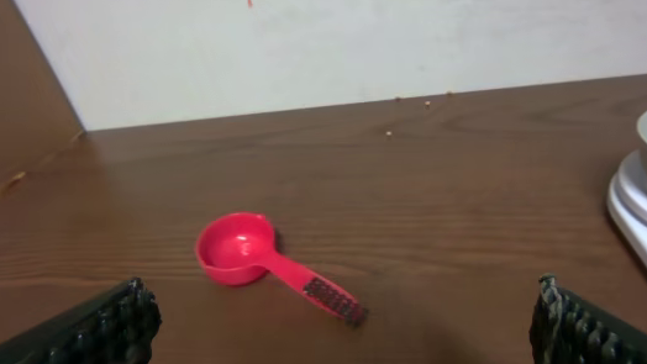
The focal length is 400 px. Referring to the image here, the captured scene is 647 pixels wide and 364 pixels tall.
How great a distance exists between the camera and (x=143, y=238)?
41.7cm

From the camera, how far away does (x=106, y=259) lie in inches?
15.72

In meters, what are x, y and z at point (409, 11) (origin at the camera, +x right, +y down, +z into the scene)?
(0.116, -0.230, 0.526)

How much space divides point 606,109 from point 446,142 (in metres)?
0.203

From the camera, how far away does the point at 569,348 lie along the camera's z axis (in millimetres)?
82

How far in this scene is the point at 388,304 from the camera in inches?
11.56

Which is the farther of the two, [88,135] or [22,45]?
[88,135]

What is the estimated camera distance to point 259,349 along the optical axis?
283mm

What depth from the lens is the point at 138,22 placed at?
590 mm

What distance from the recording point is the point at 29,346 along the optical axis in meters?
0.066

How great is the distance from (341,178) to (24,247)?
0.345m

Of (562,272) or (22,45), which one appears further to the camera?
(22,45)

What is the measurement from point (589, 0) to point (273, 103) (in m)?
0.459

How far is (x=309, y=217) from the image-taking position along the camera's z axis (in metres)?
0.396

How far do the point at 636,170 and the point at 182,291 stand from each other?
0.382 meters

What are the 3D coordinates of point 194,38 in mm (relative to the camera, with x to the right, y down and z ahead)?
(-188, -210, 591)

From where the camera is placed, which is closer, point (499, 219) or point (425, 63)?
point (499, 219)

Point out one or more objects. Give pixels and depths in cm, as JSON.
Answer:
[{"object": "red scoop", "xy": [236, 248], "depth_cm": 36.2}]
